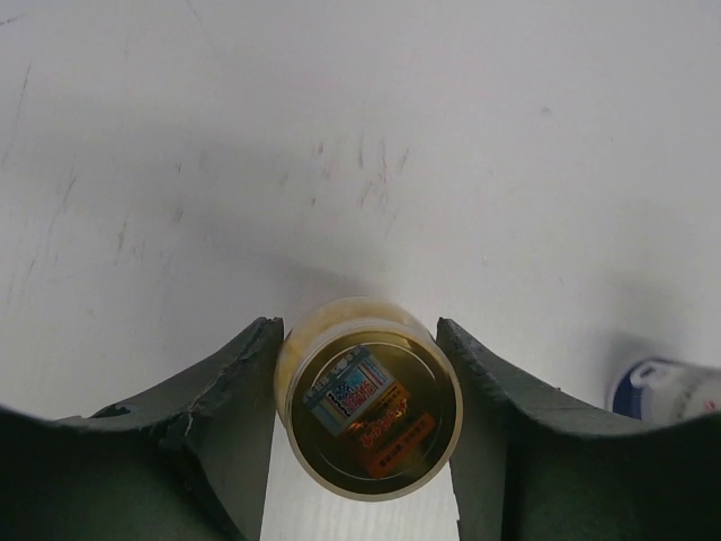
Question: What is the distance between the camera and the surface at column 357, row 274? Write numbers in words.
Answer: twenty-one centimetres

Question: Give the depth of the surface at column 283, row 112 relative to the camera. Write numbers in words.
Answer: twenty centimetres

Question: Could you figure out which of the surface at column 113, row 481 and the surface at column 241, row 47 is farther away?
Answer: the surface at column 241, row 47

Question: Guess how far the surface at column 353, row 414 is from the lens. Write numbers in words.
Answer: ten centimetres

Question: Could you work out the distance between the surface at column 357, row 274 and the surface at column 416, row 312? Write numbers in words.
Answer: three centimetres

Question: How far is the surface at column 283, row 112 to the surface at column 353, row 414? Write numbers in words.
Answer: fifteen centimetres

Question: From the surface at column 241, row 47, how far is the surface at column 113, row 481? Write numbers in words.
Answer: twenty centimetres

Question: Looking at this photo, what's the depth of the surface at column 478, row 24? Write numbers in words.
Answer: twenty-two centimetres

